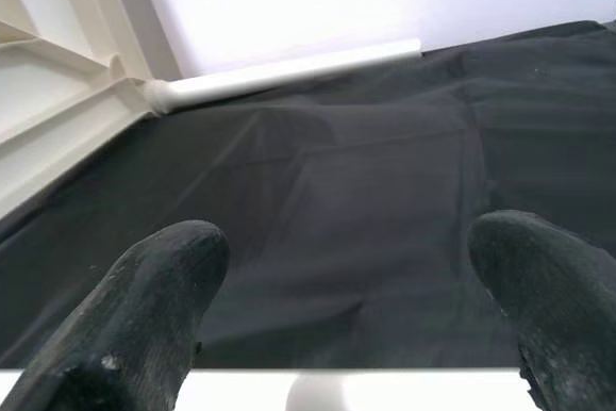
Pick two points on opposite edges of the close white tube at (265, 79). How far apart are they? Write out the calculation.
Real size ≈ 35.0 cm
Edges: (147, 98), (419, 55)
Size in the image = √((419 − 147)² + (98 − 55)²) = 275 px
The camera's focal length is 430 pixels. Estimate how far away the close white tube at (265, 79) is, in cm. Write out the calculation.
Depth = focal length × real size ÷ size in the image = 430 × 35.0 ÷ 275 = 54.7 cm
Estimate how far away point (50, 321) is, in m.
0.202
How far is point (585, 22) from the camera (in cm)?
44.2
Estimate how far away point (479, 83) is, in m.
0.361
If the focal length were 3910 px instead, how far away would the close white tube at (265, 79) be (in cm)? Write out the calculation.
Depth = focal length × real size ÷ size in the image = 3910 × 35.0 ÷ 275 = 497.6 cm
